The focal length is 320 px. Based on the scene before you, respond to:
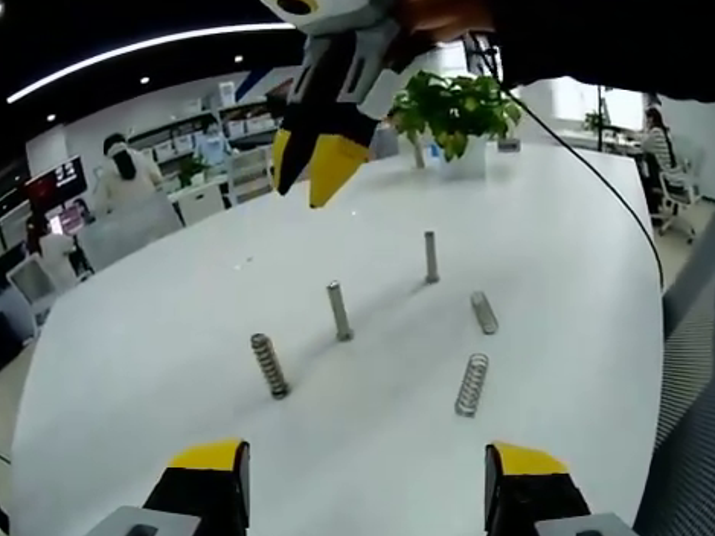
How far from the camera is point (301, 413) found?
0.221 meters

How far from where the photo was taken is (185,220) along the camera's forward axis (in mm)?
2569

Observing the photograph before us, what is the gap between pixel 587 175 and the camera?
0.802m

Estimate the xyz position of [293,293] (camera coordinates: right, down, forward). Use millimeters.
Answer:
(-81, 31, 399)

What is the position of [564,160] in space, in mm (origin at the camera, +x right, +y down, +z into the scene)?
(838, -465, 1075)

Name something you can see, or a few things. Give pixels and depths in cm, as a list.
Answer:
- sprung pin [267,364]: 22.4 cm

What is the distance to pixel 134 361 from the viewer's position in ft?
1.040

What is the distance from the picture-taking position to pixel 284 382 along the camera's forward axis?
241mm

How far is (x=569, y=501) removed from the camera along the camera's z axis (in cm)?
5.3

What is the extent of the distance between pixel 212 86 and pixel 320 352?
6.010 meters

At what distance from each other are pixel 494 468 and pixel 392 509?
95mm

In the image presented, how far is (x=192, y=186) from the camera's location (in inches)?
117.74

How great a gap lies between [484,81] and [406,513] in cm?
89.9

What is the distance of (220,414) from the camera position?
22.8cm

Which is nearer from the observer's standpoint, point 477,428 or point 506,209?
point 477,428

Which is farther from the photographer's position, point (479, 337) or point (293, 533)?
point (479, 337)

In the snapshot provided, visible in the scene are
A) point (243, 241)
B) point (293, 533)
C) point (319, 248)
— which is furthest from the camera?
point (243, 241)

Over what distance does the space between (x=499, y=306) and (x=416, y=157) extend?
32.93 inches
